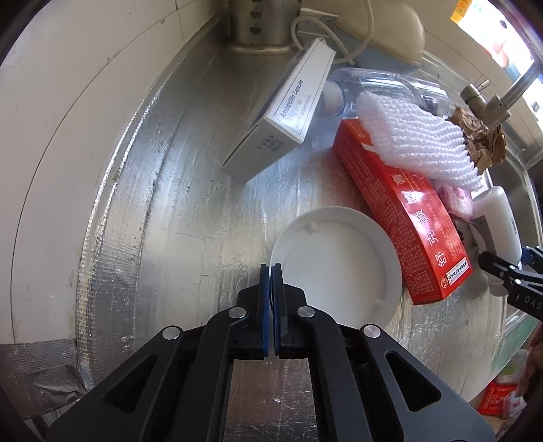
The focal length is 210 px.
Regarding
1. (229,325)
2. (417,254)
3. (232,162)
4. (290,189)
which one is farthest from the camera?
(290,189)

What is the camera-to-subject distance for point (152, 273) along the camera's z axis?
12.5cm

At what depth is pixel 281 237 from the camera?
0.129 m

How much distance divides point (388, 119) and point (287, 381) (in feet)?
0.575

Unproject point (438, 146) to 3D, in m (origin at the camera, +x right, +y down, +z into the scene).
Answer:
(0.114, -0.052, 0.099)

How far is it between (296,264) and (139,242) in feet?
0.359

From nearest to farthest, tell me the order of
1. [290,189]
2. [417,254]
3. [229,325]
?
[229,325]
[417,254]
[290,189]

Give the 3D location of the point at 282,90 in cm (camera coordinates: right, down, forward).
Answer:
(0.7, -6.8, 9.2)

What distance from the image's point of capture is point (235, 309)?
79 mm

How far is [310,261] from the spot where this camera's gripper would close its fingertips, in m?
0.028

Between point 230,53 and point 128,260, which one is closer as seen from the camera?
point 128,260

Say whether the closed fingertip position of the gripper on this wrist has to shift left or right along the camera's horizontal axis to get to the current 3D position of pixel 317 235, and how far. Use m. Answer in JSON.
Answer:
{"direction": "right", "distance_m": 0.032}

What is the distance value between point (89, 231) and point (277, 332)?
0.108 meters

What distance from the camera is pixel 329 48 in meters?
0.129

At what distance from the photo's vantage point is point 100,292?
83mm

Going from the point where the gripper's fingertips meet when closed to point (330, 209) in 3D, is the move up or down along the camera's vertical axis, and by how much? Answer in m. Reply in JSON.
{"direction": "up", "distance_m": 0.043}

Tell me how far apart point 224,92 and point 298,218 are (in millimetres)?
152

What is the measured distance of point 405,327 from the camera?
12.1cm

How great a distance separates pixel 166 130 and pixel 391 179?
0.171m

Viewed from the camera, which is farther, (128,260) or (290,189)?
(290,189)

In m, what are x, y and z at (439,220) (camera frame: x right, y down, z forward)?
(0.106, -0.002, 0.098)

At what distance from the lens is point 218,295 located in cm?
12.4

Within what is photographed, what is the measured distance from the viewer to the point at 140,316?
0.376 feet

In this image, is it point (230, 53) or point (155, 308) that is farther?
point (230, 53)

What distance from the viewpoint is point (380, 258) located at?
129mm

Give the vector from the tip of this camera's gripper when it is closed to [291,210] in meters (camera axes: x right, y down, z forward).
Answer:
(0.015, -0.043, 0.013)

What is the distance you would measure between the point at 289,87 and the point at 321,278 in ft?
0.379
